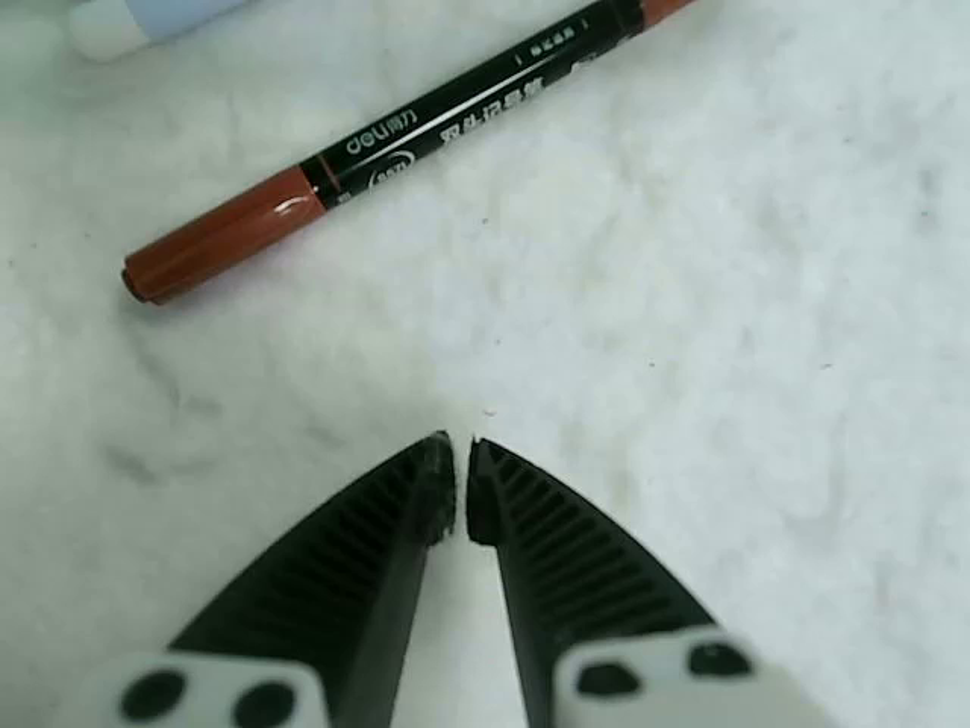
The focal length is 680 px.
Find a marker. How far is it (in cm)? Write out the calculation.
Location: (409, 143)
Endpoints: (393, 113), (418, 159)
Span in pixels = √((418 - 393)² + (159 - 113)²) = 52 px
Real span ≈ 1.1 cm
Distance from the camera = focal length × real span / span in pixels = 680 × 1.1 / 52 = 14.4 cm
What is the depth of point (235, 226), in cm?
14.6
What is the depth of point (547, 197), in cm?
17.2
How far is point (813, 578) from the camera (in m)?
0.174
